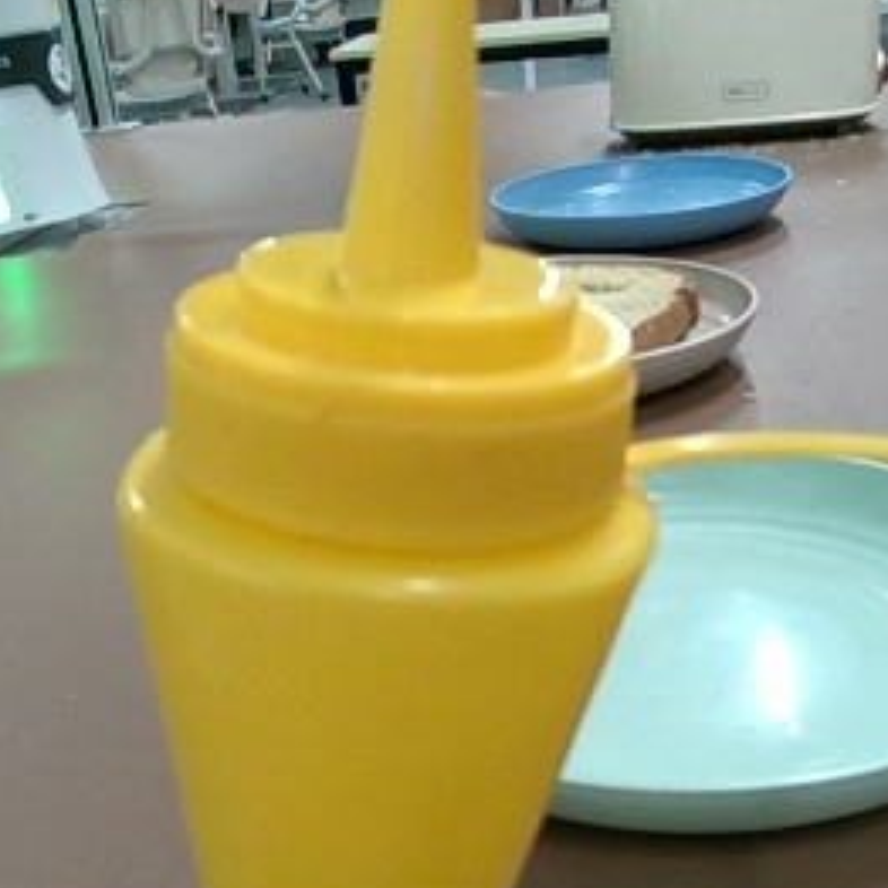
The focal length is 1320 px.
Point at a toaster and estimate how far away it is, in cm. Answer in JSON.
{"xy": [750, 28], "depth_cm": 110.4}
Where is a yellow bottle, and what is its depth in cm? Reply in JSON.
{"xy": [388, 527], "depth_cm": 8.7}
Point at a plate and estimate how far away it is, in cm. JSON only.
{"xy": [849, 628], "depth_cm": 36.8}
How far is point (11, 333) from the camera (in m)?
0.779
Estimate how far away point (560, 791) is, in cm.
28.4
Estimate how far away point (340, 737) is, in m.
0.090
